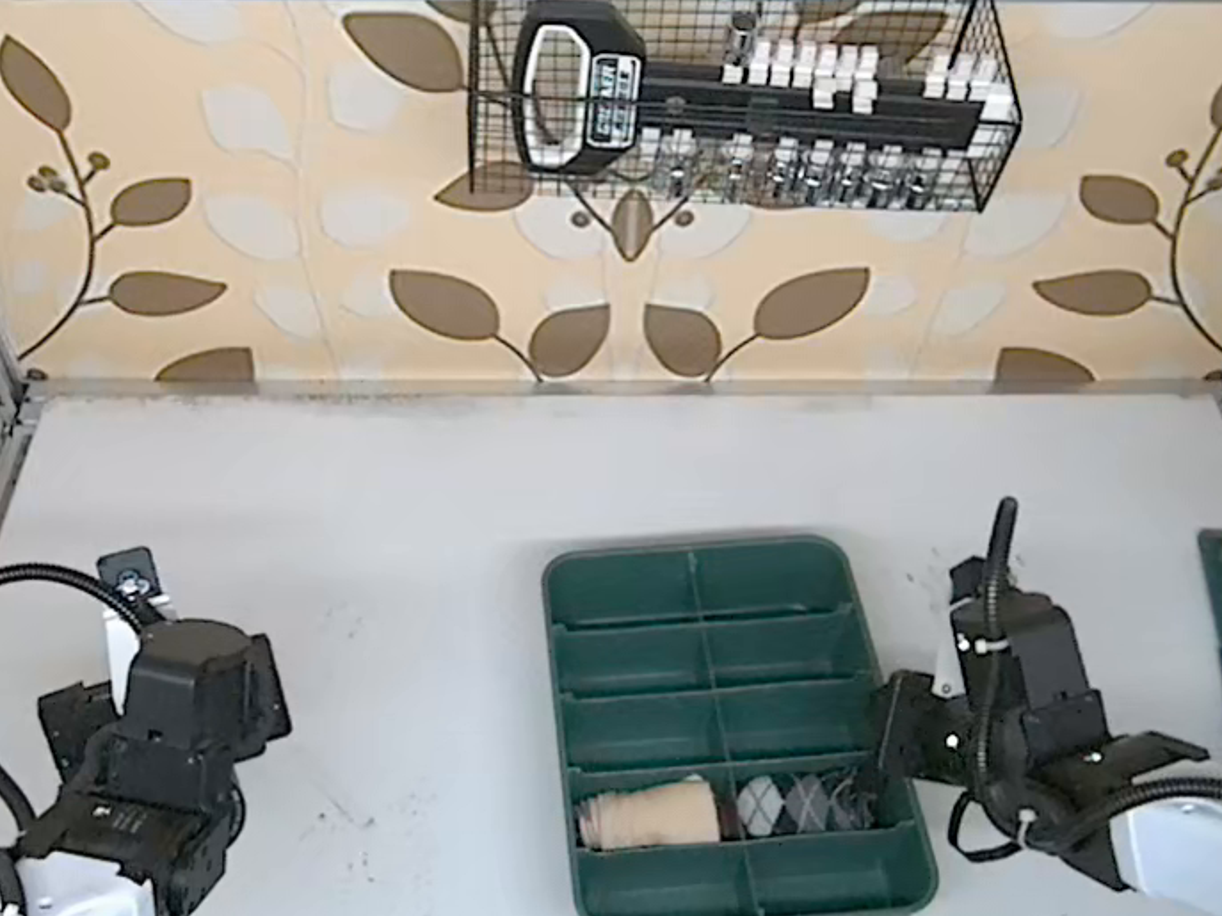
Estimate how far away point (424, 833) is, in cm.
94.7
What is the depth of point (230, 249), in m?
1.147
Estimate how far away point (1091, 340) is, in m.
1.212
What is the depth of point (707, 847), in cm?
87.5
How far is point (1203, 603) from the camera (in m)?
1.073
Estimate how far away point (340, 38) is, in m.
0.990
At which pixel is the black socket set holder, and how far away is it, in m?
(587, 89), 0.849 m
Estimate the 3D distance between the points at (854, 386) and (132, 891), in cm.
85.9
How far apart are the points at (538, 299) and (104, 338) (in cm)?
40.9
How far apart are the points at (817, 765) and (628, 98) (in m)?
0.467
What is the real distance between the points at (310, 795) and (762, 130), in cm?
56.9
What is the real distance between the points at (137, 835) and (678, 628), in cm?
47.1
